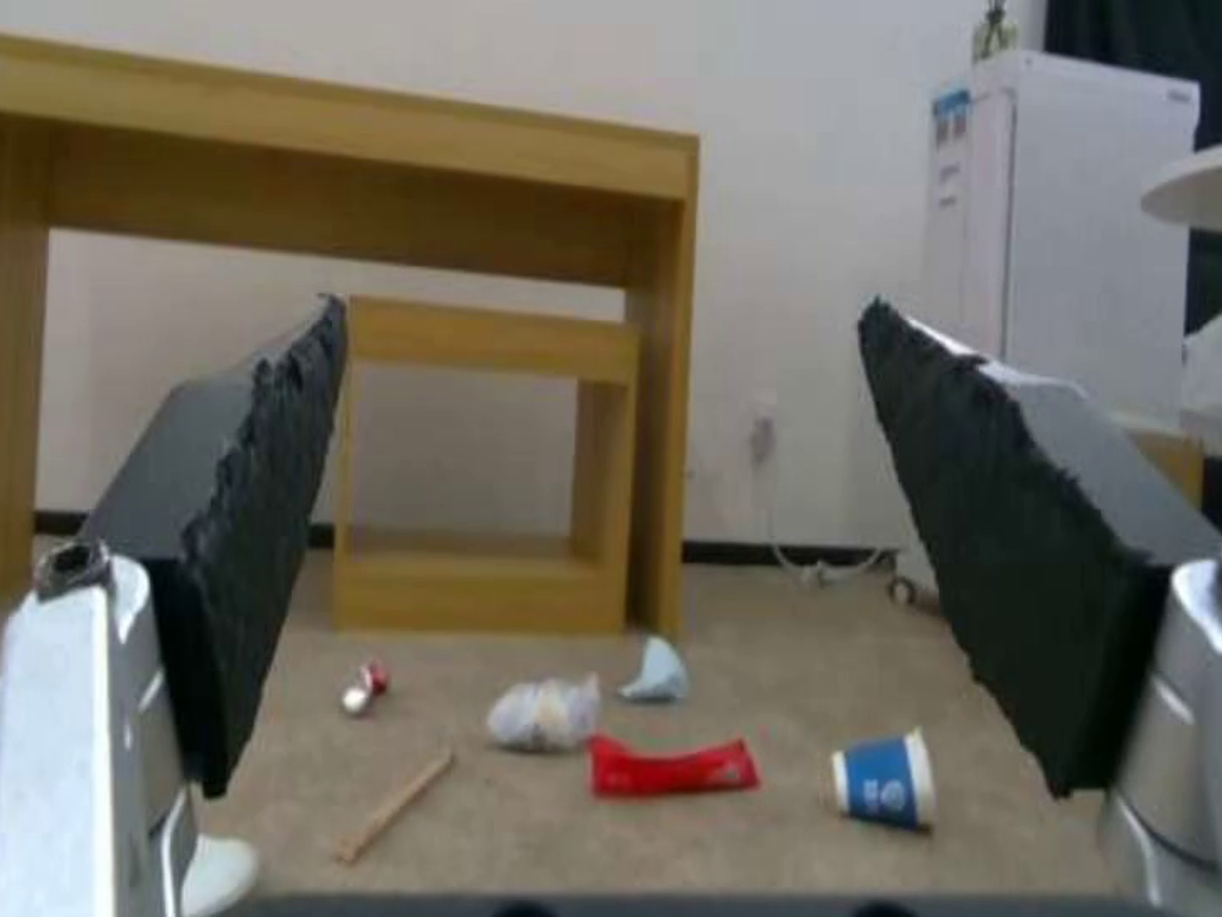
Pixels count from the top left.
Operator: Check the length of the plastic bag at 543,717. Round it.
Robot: Around 15 cm long.
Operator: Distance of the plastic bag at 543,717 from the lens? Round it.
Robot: I'd say 111 cm.
